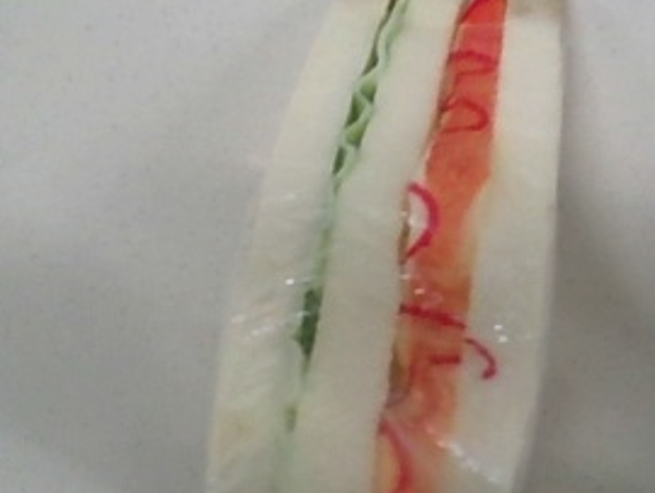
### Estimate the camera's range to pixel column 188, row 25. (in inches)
8.3 inches

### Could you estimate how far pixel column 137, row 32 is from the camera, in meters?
0.214 meters

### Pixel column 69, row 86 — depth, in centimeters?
22.1 centimeters

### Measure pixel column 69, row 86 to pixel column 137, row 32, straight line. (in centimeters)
2.1 centimeters

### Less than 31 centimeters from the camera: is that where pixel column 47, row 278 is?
Yes

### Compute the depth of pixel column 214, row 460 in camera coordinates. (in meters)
0.131 meters

